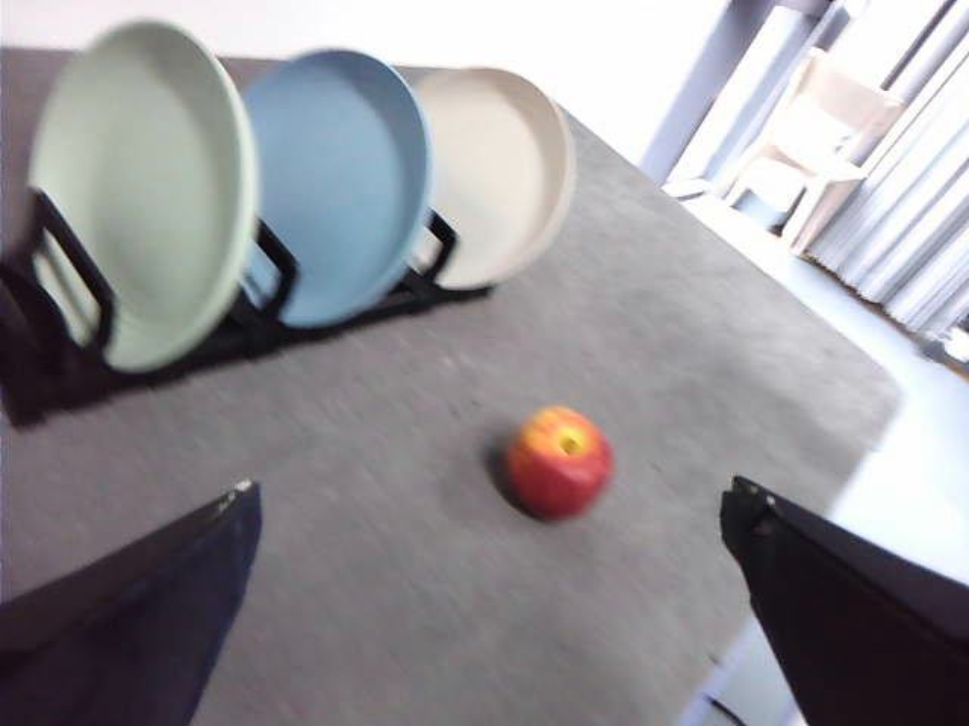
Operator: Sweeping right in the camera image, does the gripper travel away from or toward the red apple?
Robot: Toward
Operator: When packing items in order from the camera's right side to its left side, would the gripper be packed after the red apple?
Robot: Yes
